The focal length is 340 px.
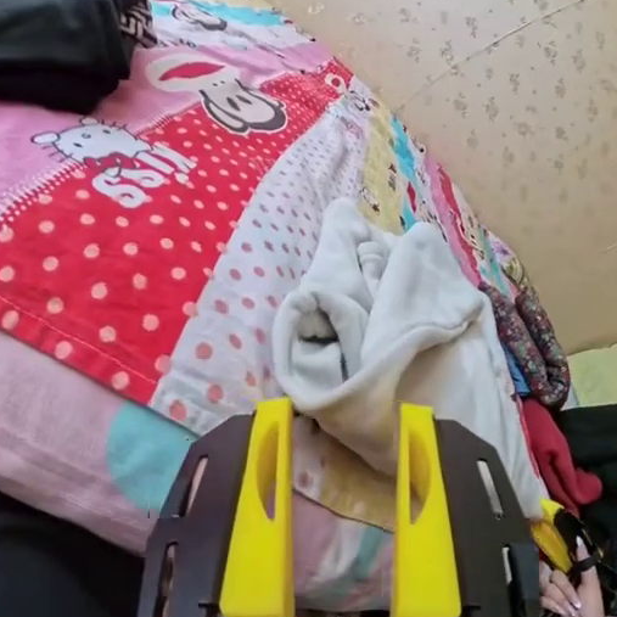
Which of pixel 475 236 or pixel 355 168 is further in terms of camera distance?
pixel 475 236

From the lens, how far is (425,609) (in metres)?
0.046

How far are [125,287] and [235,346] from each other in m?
0.062

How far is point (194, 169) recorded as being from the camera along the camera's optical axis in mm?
252

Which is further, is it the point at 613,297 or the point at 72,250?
the point at 613,297

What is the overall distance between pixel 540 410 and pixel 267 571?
730 millimetres

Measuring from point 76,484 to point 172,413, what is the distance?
0.053m

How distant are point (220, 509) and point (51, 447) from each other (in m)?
0.091

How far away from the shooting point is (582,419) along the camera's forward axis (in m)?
0.612

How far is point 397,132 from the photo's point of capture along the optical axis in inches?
44.49

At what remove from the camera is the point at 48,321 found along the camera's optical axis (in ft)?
0.406

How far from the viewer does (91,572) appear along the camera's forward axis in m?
0.107

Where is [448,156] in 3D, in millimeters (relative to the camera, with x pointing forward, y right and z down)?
(1369, 561, -680)

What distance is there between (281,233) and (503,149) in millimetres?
1467

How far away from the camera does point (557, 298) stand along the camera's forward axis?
1625 mm

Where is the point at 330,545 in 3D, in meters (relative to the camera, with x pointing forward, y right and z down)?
(0.173, 0.011, 0.141)

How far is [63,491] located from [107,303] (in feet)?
0.271

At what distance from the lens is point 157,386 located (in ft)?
0.461

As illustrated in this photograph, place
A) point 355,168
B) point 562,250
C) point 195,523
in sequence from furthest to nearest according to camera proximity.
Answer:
point 562,250 → point 355,168 → point 195,523

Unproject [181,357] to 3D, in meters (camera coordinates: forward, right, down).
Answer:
(0.154, -0.059, 0.020)

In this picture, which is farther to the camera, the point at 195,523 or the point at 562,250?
the point at 562,250

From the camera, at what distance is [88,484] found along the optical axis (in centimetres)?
11.5

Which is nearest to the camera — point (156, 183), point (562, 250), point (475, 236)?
point (156, 183)
